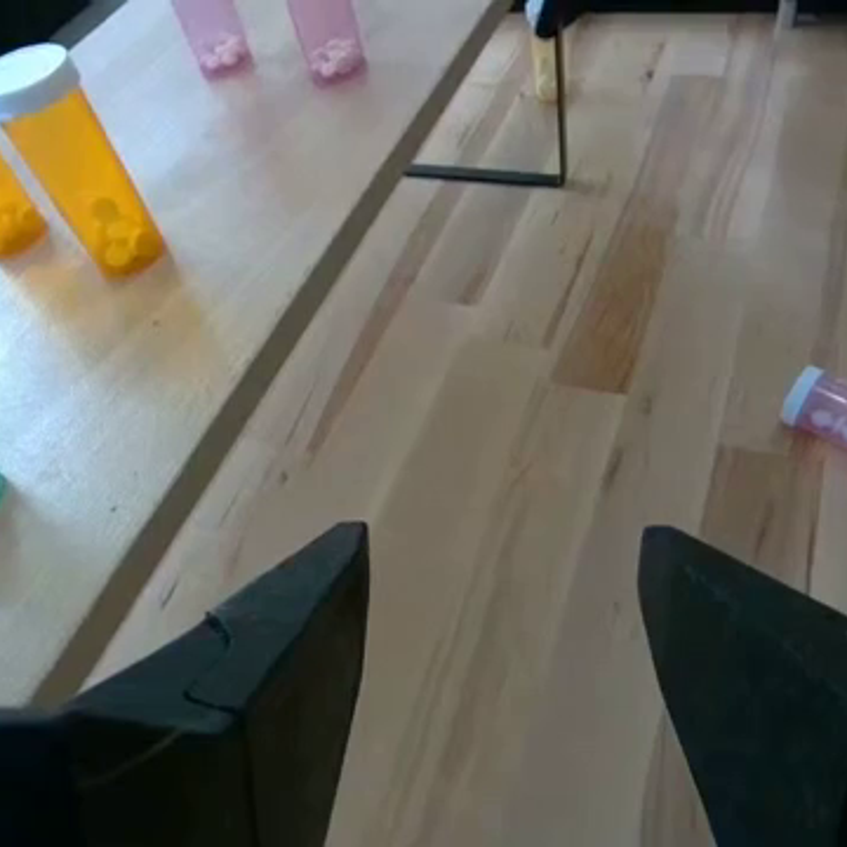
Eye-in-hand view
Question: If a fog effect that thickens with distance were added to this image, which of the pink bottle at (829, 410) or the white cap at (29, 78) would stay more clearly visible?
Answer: the white cap

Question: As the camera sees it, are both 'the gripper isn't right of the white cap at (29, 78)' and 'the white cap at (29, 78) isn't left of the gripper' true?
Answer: no

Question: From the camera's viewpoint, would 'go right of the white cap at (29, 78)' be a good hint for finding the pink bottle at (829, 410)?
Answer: yes

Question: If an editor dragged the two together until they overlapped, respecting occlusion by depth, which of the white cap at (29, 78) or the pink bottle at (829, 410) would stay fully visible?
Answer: the white cap

